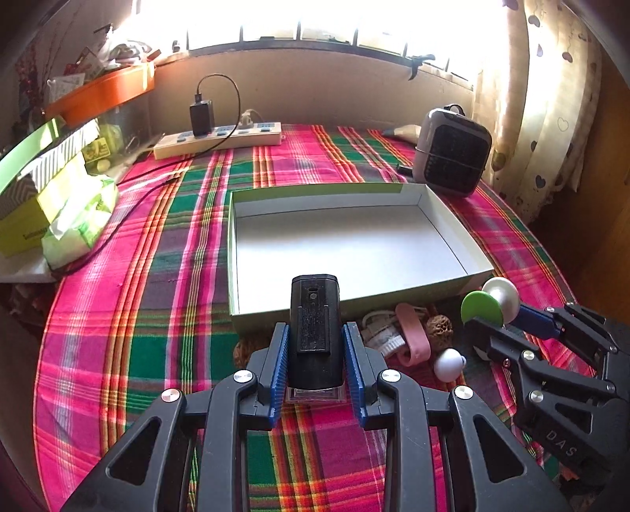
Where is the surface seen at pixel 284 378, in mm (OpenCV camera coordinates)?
(-13, 46, 93)

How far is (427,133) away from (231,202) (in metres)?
0.282

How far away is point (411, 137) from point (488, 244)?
328 mm

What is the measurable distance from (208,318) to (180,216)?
0.148 m

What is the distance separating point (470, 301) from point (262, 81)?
0.614m

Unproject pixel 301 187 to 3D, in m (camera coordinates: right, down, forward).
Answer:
(-0.014, -0.085, 0.247)

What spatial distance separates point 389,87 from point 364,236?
0.514 metres

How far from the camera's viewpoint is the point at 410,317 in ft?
0.556

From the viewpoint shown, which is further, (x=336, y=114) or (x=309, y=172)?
(x=336, y=114)

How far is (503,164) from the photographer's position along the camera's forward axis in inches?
15.67

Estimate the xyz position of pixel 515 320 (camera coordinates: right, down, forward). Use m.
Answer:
(0.136, 0.035, 0.120)

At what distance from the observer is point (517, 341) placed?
0.297ft

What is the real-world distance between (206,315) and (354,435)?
5.62 inches

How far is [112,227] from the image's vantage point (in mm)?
234

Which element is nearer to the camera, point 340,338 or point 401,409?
point 401,409

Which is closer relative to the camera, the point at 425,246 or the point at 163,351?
the point at 163,351

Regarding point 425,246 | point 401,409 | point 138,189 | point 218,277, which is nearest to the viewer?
point 401,409

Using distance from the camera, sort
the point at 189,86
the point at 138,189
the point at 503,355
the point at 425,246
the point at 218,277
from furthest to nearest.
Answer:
the point at 189,86
the point at 138,189
the point at 425,246
the point at 218,277
the point at 503,355

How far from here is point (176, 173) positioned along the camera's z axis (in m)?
0.324

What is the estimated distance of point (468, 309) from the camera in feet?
0.420

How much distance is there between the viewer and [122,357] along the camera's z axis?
144 millimetres

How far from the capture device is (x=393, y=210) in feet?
0.942

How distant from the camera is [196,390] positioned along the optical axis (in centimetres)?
14.1
